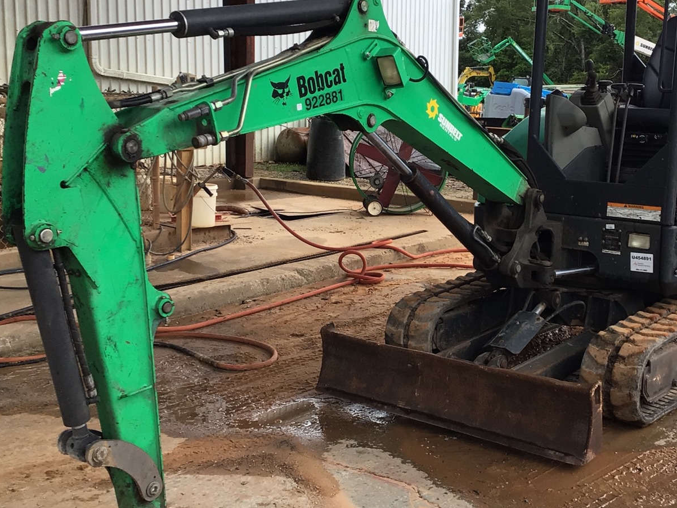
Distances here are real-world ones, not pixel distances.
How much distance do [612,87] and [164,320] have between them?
11.7 feet

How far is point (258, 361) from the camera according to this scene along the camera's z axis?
6150mm

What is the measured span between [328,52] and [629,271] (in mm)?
2309

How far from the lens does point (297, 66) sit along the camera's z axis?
383cm

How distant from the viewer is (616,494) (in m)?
4.14

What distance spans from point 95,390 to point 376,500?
1.38 metres

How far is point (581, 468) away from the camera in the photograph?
441 centimetres

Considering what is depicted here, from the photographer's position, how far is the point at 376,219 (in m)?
11.6

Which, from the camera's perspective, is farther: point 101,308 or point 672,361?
point 672,361

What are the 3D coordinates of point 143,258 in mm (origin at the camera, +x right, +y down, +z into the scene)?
(-719, 15, 3453)

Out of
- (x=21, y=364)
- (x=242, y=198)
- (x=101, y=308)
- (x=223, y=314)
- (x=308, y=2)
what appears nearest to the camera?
(x=101, y=308)

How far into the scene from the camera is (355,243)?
993cm

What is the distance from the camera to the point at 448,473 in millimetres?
4376

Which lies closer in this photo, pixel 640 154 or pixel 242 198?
pixel 640 154

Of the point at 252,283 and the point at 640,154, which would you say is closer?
the point at 640,154

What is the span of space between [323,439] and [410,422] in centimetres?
54

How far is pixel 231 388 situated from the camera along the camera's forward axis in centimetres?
562

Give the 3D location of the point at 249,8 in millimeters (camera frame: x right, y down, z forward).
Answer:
(-362, -1007, 3770)

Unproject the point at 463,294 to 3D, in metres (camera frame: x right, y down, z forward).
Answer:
(0.80, 0.26, 5.76)

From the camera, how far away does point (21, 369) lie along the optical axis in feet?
19.6

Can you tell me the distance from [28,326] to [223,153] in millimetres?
9203

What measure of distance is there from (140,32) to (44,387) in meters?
2.95

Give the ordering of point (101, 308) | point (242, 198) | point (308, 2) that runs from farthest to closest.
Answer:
point (242, 198)
point (308, 2)
point (101, 308)
